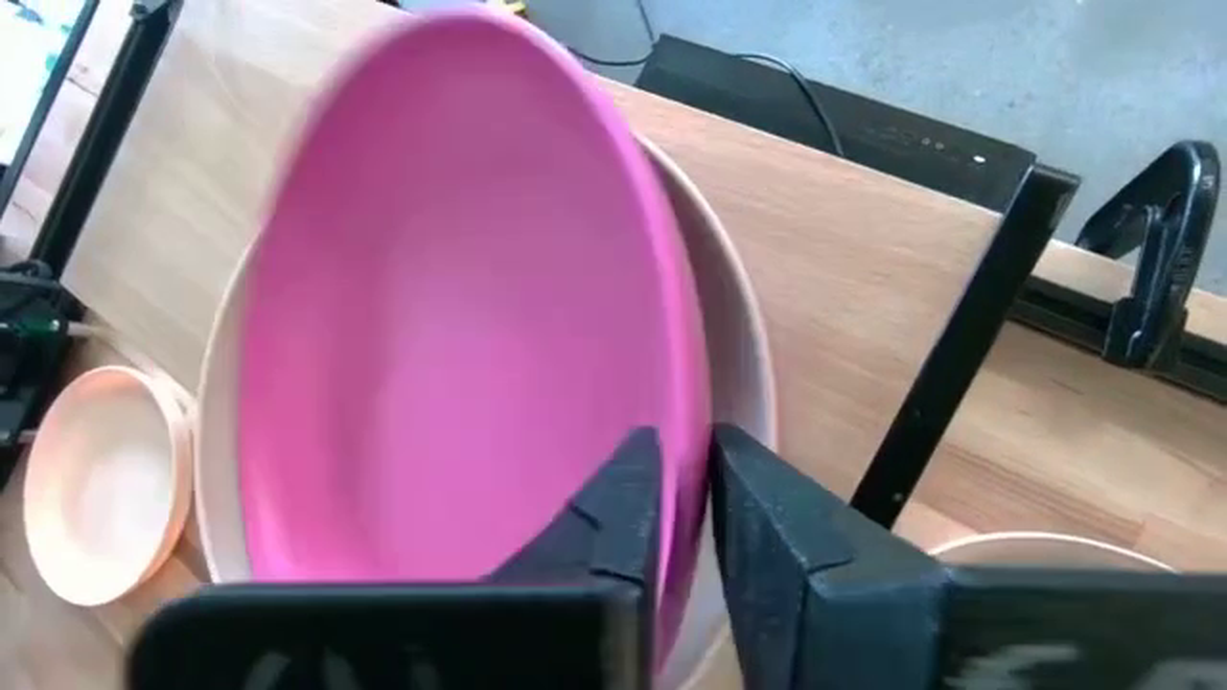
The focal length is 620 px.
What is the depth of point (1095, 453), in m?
0.278
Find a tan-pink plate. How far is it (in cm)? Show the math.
Position in the image: (108, 472)
Endpoints: (107, 367), (107, 600)
Span in pixels = 600 − 367 = 233 px
Actual span ≈ 18.7 cm
Depth = focal length × actual span ÷ span in pixels = 620 × 18.7 ÷ 233 = 49.8 cm
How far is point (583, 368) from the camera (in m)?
0.137
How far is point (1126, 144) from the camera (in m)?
0.985
